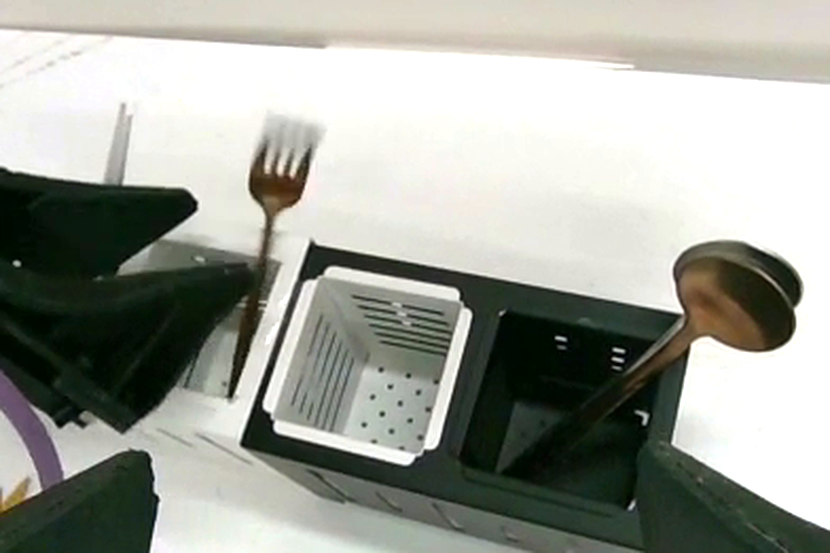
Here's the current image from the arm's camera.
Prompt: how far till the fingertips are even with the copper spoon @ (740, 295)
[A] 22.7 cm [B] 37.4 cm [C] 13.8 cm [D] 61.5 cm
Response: C

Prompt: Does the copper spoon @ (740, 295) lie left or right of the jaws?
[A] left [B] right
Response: B

